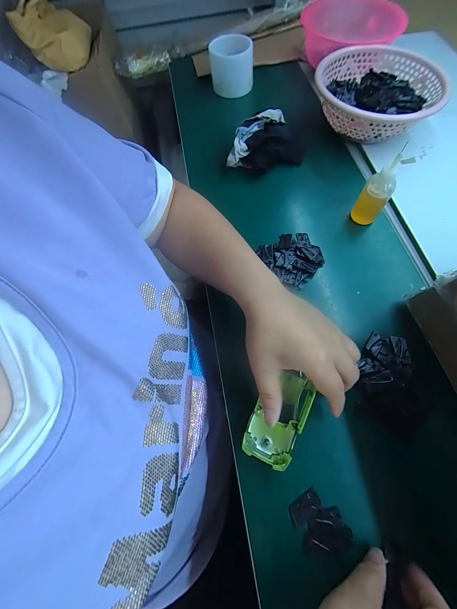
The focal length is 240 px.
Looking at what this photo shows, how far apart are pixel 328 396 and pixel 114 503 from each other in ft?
0.62

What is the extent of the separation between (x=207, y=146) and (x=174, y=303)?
0.61 metres

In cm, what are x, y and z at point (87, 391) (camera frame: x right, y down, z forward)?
(-9.5, 5.8, 17.1)

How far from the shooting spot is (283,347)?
0.23 meters

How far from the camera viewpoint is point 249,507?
270 millimetres

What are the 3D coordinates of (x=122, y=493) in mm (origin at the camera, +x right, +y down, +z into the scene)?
(-69, 122, 168)

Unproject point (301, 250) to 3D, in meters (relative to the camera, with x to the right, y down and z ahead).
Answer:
(0.108, -0.081, 0.350)

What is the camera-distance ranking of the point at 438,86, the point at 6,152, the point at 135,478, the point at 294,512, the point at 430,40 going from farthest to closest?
the point at 430,40 → the point at 438,86 → the point at 294,512 → the point at 135,478 → the point at 6,152

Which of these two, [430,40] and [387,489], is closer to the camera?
[387,489]

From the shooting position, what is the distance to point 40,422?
145 mm

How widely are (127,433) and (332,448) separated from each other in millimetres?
220

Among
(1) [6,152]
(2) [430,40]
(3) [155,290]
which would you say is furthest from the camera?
(2) [430,40]

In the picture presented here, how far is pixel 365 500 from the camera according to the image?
256mm

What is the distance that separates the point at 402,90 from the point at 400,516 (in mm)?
609

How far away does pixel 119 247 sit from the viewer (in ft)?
0.64

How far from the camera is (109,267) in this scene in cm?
19.1

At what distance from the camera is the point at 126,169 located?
242mm

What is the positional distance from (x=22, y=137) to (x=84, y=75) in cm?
58.4

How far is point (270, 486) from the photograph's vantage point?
0.896 feet

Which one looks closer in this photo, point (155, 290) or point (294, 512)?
point (155, 290)

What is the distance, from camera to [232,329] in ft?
1.13

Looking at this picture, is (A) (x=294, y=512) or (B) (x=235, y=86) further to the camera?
(B) (x=235, y=86)

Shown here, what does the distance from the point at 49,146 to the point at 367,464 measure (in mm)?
400
